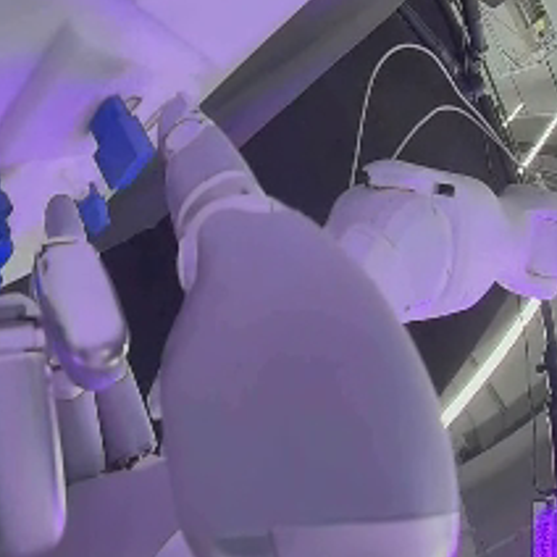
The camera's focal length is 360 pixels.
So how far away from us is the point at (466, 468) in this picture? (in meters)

It's 2.815 m away.

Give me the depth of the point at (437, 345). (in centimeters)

The point at (437, 345) sits about 130.7 cm away.

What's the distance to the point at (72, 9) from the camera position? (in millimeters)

Looks like 77 mm.

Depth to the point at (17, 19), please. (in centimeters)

The camera is 6.3 cm from the point at (17, 19).

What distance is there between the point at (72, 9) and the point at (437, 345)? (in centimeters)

Somewhere around 142.1 cm.

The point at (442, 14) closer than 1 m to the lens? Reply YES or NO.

YES.

